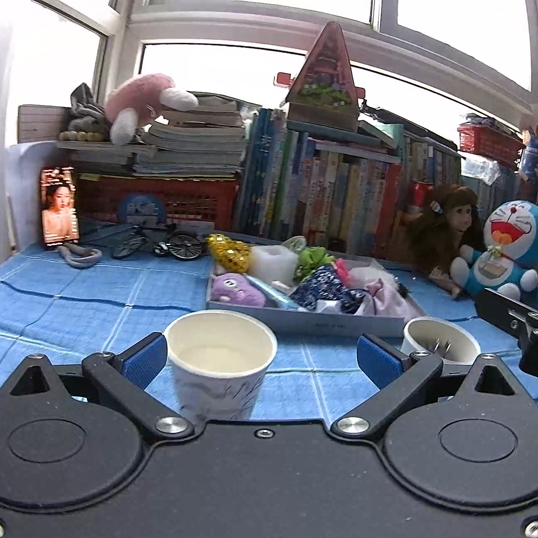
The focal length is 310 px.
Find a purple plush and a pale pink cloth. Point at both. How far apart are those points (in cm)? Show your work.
Purple plush: pixel (235, 289), depth ≈ 39.1 cm
Pale pink cloth: pixel (384, 296), depth ≈ 40.4 cm
Gap in the image plane ≈ 20.3 cm
Depth gap = 40.4 - 39.1 = 1.3 cm
Total distance = sqrt(gap in the image plane^2 + depth gap^2) = sqrt(20.3^2 + 1.3^2) = 20.3 cm
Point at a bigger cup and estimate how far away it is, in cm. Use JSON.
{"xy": [221, 364], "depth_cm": 24.0}
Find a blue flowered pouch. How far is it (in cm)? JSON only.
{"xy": [318, 285], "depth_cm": 42.8}
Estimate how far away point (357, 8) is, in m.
0.667
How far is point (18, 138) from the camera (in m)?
0.396
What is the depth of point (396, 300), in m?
0.406
